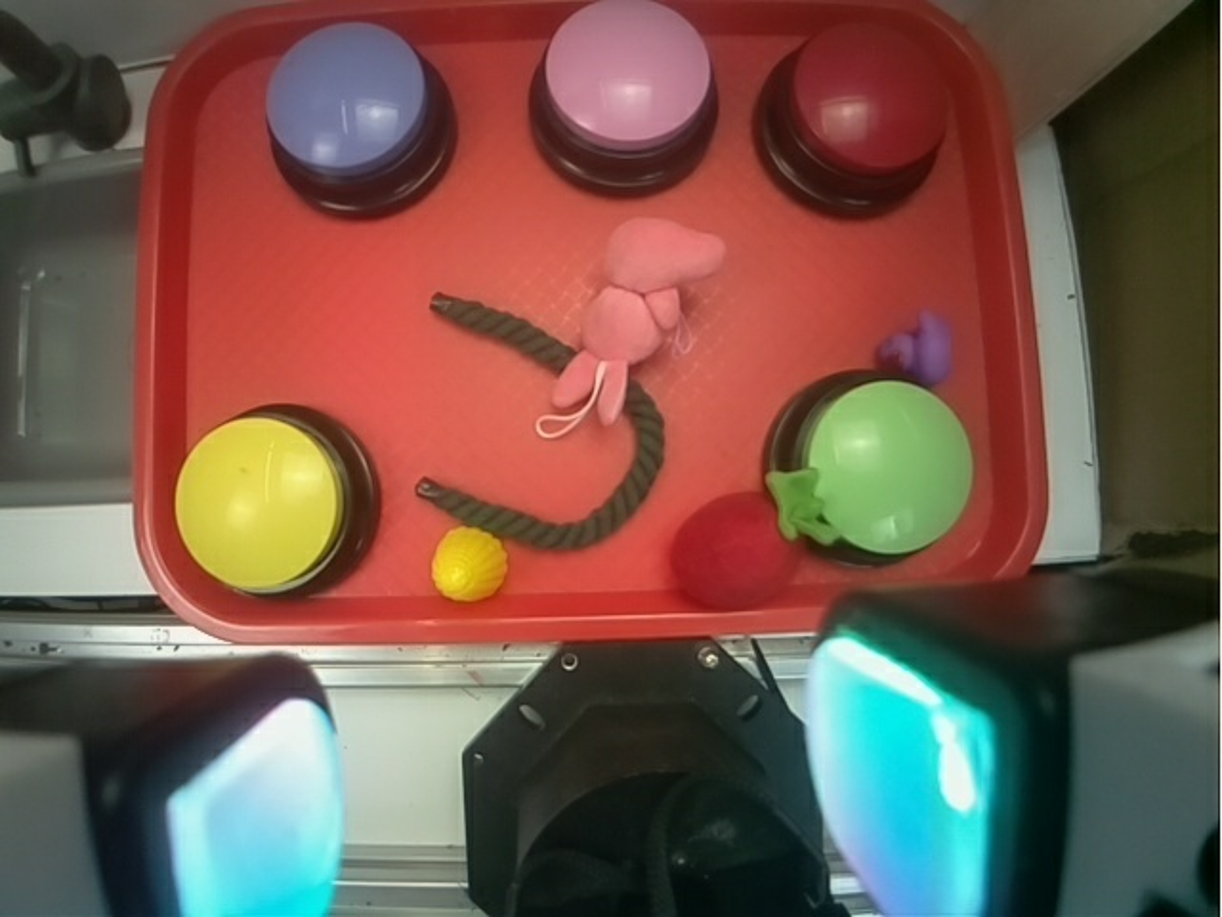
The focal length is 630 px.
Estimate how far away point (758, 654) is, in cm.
27.9
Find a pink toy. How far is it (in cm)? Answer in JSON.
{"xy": [655, 256], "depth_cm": 24.1}
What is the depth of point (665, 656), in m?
0.275
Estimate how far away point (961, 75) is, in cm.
29.5
